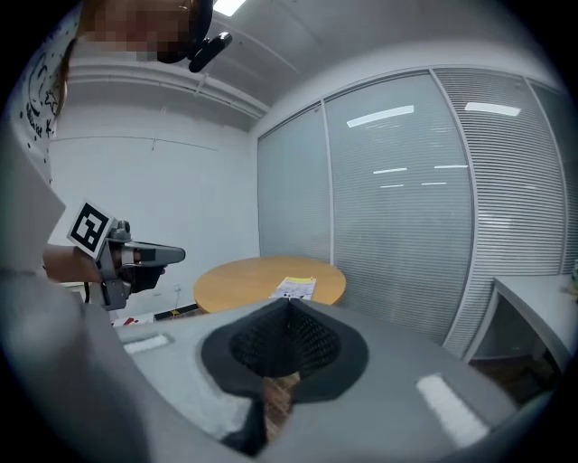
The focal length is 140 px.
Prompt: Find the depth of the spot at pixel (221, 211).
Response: Its depth is about 65.4 inches.

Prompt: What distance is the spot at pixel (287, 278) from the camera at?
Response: Looks like 31.4 inches.

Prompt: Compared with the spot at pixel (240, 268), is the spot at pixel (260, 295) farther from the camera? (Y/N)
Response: N

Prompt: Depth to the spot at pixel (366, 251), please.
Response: Maybe 39.4 inches.

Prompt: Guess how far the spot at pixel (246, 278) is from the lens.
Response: I'd say 32.6 inches.

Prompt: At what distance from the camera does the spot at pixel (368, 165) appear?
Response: Depth: 37.1 inches.

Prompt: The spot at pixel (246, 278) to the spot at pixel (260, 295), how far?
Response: They're about 9.8 inches apart.

